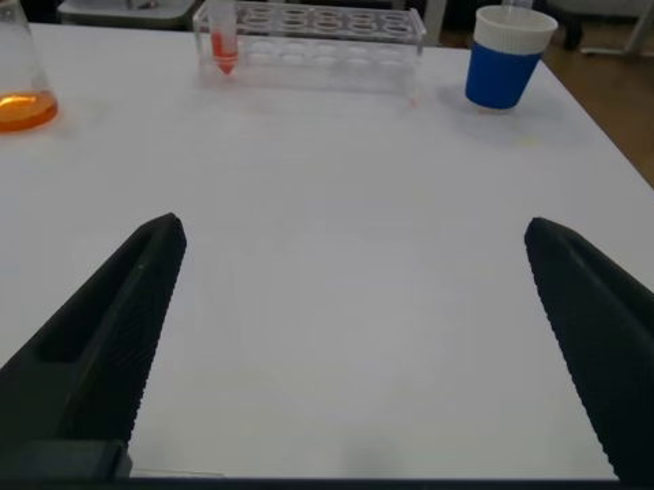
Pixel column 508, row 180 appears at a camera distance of 397 millimetres.
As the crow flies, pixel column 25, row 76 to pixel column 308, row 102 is 267 millimetres.
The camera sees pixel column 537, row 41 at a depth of 431 millimetres.
